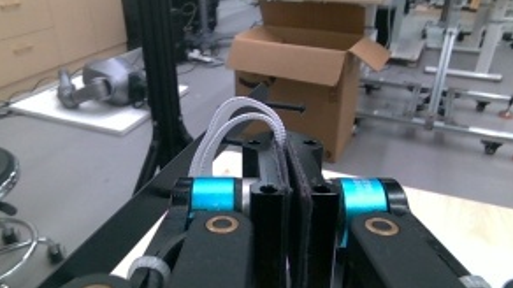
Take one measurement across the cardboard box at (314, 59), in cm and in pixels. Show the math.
True size ≈ 53.8 cm
Edges: (282, 103), (355, 6)
Size in pixels = √((355 − 282)² + (103 − 6)²) = 121 px
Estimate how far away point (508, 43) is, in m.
3.36
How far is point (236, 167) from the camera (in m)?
0.59
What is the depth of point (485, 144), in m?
1.81
